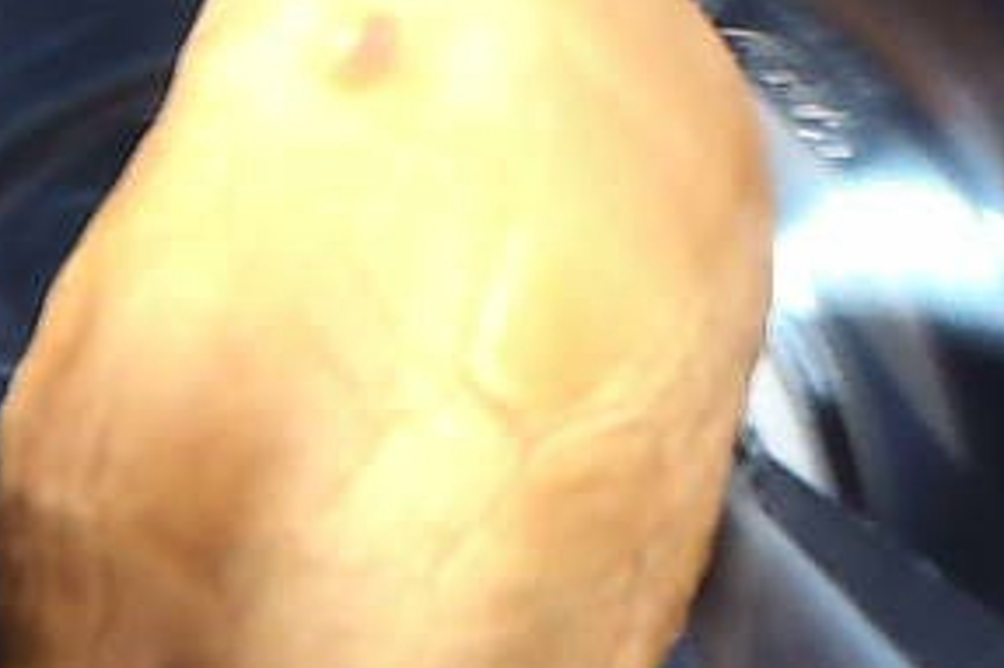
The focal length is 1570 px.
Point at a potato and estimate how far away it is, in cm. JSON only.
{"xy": [383, 431], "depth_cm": 9.3}
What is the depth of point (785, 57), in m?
0.180
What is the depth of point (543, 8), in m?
0.104
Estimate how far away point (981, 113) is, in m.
0.169
